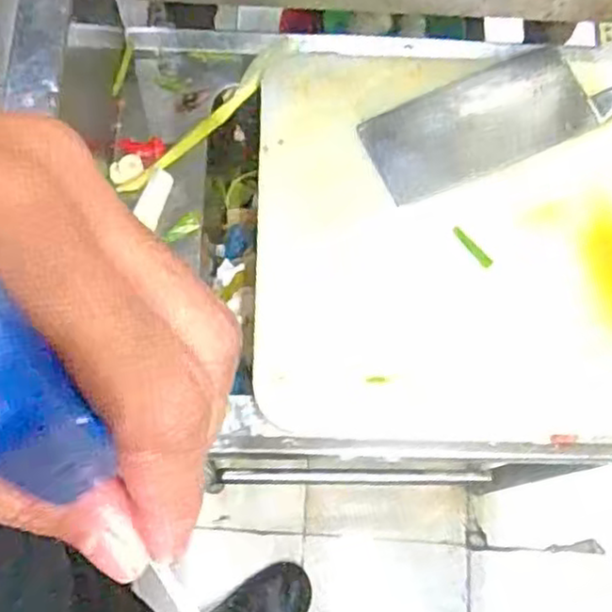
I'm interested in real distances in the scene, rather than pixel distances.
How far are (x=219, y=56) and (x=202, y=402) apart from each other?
57.6 centimetres

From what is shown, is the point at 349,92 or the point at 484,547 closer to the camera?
the point at 349,92

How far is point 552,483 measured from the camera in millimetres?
1292

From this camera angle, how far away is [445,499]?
129.9 cm

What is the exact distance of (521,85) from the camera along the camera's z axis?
64.1cm

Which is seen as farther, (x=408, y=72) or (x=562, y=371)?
(x=408, y=72)

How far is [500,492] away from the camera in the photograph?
4.240 ft

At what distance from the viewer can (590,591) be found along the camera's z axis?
124.3 centimetres

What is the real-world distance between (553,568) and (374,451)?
0.88 m

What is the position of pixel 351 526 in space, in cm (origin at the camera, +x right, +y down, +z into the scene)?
(8.5, 41.2, 129.2)

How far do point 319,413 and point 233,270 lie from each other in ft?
0.68

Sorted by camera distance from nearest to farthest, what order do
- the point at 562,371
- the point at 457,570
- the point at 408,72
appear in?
the point at 562,371
the point at 408,72
the point at 457,570

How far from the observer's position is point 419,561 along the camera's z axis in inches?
50.05

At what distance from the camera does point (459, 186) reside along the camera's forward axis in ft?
2.01

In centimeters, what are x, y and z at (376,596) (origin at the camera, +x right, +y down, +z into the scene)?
(12.7, 52.8, 125.1)

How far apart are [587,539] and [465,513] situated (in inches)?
8.99

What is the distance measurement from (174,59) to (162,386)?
58.8cm

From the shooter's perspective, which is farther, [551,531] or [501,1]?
[551,531]

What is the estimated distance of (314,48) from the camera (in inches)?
26.06

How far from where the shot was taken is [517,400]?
574 mm

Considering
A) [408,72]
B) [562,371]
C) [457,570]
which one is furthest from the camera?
[457,570]

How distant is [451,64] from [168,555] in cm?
59.3

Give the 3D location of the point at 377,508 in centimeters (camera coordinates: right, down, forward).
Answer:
(13.3, 38.1, 130.1)
